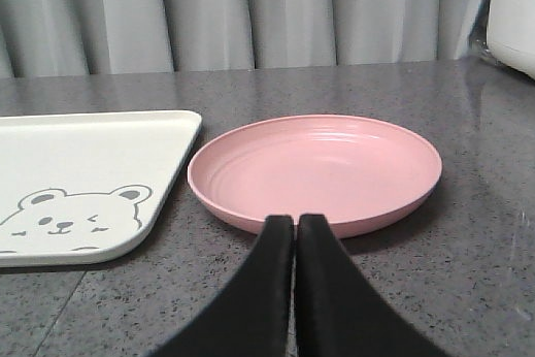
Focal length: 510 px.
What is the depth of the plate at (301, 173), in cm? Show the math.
Real size ≈ 18.9 cm
Opposite edges: (188, 167), (436, 182)
Size in pixels = √((436 - 188)² + (182 - 167)²) = 248 px
Depth = focal length · real size / size in pixels = 510 · 18.9 / 248 = 38.9 cm
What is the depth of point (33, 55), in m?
0.817
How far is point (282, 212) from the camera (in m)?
0.377
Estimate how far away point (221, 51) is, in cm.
80.6
